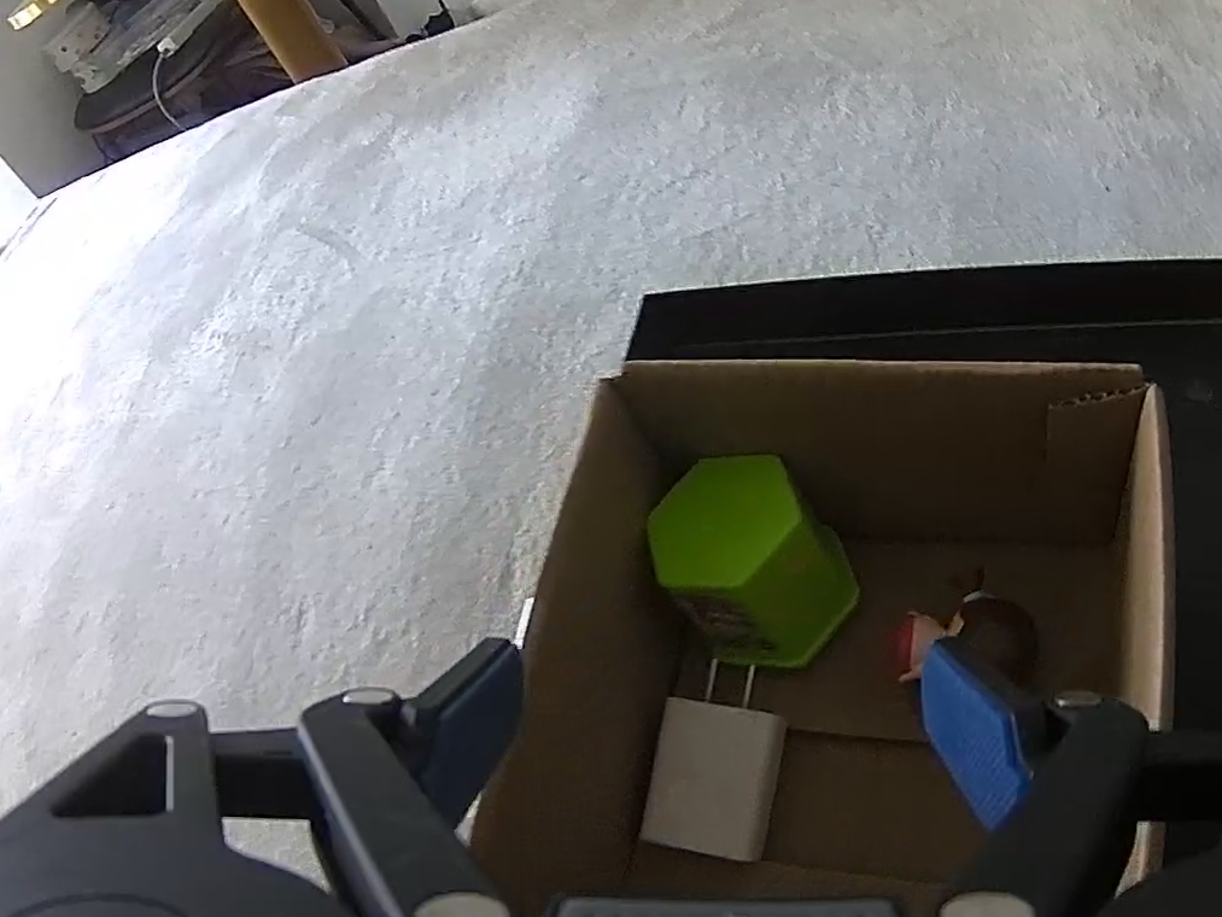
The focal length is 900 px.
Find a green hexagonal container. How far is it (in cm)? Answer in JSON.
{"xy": [744, 560], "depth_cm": 24.8}
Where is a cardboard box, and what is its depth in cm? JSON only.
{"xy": [859, 421], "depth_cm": 24.6}
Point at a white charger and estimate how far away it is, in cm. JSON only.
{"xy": [714, 771], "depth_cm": 25.5}
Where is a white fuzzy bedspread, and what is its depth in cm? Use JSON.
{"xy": [618, 180], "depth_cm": 49.2}
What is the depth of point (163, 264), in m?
0.635
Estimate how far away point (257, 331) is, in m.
0.522
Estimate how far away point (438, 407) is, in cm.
41.6
